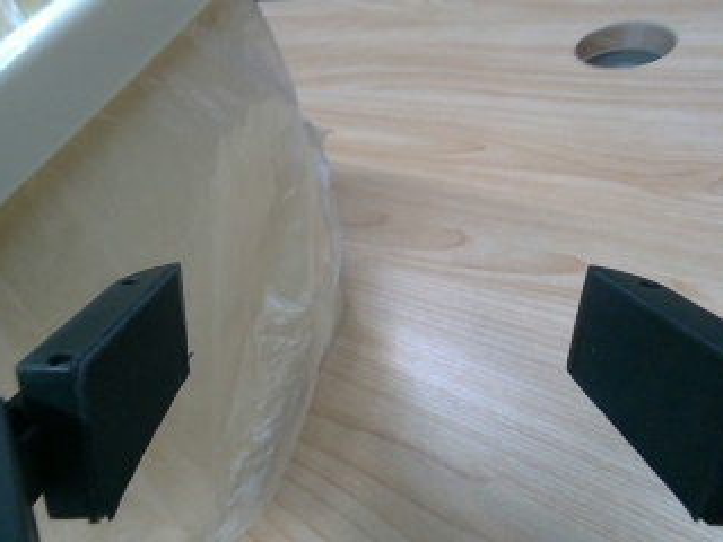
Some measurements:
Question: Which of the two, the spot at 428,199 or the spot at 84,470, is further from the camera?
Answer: The spot at 428,199

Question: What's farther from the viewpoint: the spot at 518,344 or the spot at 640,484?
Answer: The spot at 518,344

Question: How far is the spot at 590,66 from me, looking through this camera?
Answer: 11.2 inches

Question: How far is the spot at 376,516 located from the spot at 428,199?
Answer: 5.9 inches

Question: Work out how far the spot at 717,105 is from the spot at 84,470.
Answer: 11.4 inches

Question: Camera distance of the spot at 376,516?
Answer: 6.3 inches

